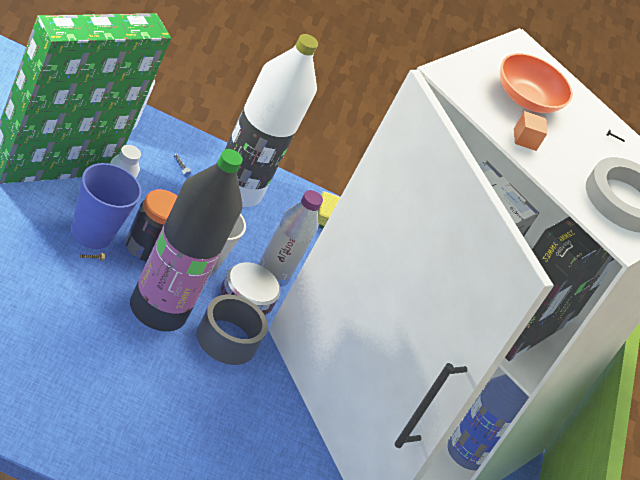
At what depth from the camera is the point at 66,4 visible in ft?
14.085

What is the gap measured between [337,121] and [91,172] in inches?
70.18

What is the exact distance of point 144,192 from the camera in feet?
9.186

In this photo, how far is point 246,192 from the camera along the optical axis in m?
2.841

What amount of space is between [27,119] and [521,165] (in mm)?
744

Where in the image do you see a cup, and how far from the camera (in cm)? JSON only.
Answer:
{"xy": [103, 204], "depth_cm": 259.5}

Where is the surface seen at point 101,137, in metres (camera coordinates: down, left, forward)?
(-0.153, 0.326, 2.717)

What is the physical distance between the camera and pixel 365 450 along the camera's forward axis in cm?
249.0

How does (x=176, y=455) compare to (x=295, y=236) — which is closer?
(x=176, y=455)

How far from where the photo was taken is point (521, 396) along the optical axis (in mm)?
2555

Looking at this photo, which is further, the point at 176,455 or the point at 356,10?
the point at 356,10

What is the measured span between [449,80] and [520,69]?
117mm

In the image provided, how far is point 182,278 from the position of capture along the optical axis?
253.6 centimetres

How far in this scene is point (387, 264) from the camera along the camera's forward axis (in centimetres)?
242.3

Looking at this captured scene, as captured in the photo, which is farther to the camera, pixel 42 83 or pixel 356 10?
pixel 356 10

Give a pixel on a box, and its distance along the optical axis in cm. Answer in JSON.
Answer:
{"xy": [78, 93], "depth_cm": 261.8}

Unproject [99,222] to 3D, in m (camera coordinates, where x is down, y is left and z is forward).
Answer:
(-0.025, 0.317, 2.625)

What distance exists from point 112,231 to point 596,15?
282.8cm

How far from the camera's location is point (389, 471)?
2.444 metres
